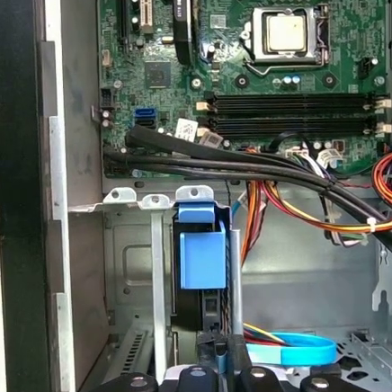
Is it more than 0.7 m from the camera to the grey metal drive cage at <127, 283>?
No
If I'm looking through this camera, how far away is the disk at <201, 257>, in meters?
Roughly 0.164 m from the viewpoint.
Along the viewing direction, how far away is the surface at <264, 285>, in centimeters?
32.2 cm from the camera.
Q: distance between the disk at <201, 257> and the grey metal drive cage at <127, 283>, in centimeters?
~17.4 cm
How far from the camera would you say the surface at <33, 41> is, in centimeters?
14.7 cm, roughly.
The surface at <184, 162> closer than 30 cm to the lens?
Yes
